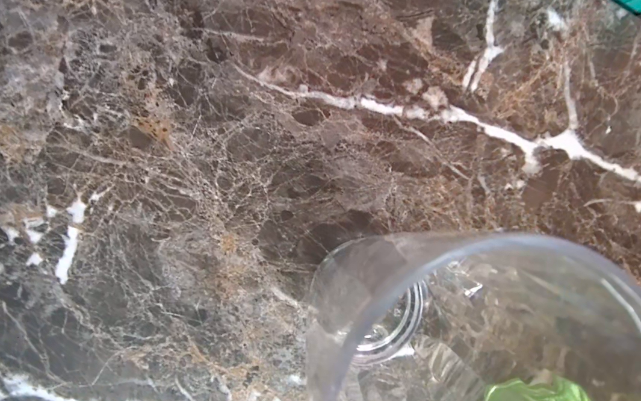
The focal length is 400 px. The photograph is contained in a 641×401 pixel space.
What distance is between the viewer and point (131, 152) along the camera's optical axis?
0.207 m

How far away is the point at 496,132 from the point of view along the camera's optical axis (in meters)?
0.231

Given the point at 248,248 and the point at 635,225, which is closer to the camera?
the point at 248,248

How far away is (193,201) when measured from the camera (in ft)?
0.692

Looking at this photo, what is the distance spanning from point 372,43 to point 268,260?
0.407 feet

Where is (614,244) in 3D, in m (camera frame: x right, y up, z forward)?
(0.175, -0.025, 0.239)

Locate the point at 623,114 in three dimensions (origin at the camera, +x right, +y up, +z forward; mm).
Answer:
(181, 48, 240)

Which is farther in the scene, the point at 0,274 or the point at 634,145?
the point at 634,145

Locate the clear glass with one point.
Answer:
(572, 291)

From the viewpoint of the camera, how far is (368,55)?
22.2 centimetres

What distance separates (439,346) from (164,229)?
0.517ft

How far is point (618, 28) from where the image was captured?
240 millimetres

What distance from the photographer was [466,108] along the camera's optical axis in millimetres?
229

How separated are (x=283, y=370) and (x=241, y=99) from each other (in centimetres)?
13.6

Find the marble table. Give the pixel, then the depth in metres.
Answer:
[134,166], 0.208 metres

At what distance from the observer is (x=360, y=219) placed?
0.725 ft

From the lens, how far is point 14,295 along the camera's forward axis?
0.200m

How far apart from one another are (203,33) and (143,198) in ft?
0.281
